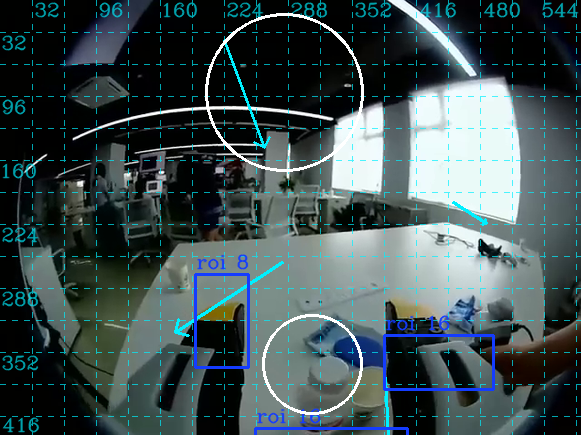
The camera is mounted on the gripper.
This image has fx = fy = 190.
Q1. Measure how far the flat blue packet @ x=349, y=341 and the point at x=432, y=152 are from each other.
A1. about 2.8 m

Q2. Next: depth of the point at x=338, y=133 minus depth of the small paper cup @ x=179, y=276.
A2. about 4.0 m

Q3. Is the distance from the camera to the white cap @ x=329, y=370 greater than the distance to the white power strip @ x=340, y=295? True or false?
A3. false

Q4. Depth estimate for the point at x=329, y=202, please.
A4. about 3.3 m

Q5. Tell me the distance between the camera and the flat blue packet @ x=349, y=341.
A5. about 0.3 m

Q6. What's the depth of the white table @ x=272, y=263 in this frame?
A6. about 0.7 m

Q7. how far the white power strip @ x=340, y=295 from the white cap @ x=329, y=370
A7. about 0.4 m

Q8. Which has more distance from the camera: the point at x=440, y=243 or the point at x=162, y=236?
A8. the point at x=162, y=236

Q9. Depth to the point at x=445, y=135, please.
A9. about 1.9 m

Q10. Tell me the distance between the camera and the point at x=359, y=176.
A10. about 3.8 m

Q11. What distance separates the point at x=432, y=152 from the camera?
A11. about 2.2 m

